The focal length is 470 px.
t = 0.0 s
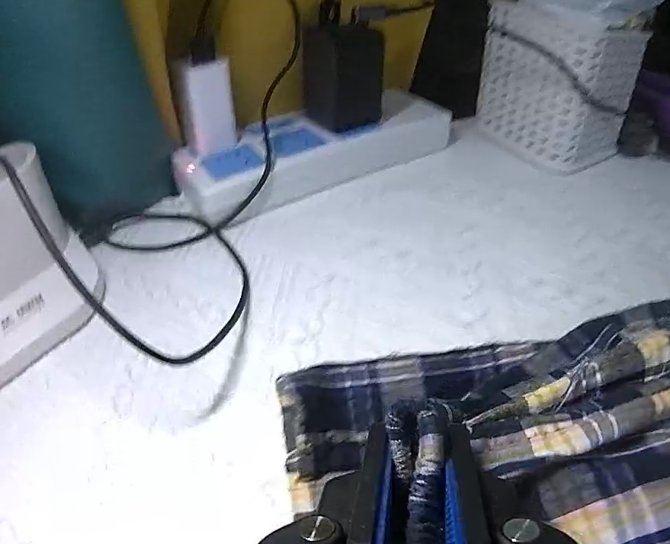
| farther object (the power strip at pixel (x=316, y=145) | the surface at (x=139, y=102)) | The power strip at pixel (x=316, y=145). |
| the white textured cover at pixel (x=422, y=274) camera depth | 9.2 in. |
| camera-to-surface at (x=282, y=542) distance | 2.9 in. |
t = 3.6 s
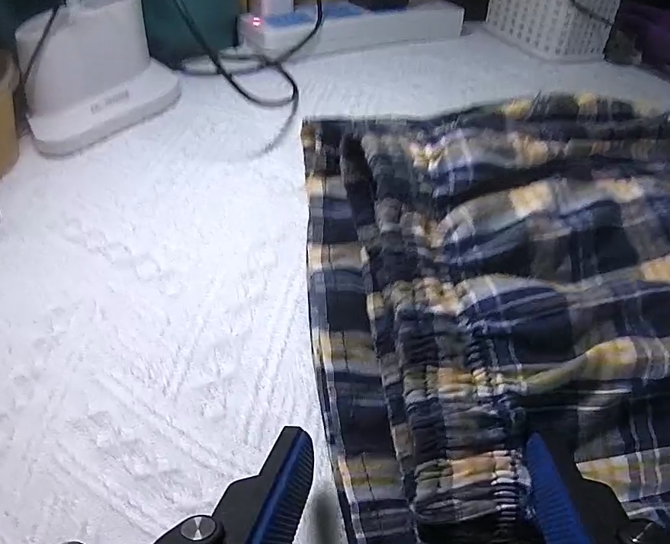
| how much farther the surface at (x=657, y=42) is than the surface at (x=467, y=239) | 9.2 in. |
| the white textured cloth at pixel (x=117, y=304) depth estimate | 6.9 in. |
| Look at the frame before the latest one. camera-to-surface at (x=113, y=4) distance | 6.9 in. |
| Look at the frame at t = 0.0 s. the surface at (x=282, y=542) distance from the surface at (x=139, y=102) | 9.3 in. |
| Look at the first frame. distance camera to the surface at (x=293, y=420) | 6.0 in. |
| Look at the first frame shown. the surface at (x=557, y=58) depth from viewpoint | 10.4 in. |
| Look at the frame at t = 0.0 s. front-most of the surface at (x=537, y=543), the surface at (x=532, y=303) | The surface at (x=537, y=543). |
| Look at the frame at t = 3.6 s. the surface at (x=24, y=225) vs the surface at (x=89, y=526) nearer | The surface at (x=89, y=526). |
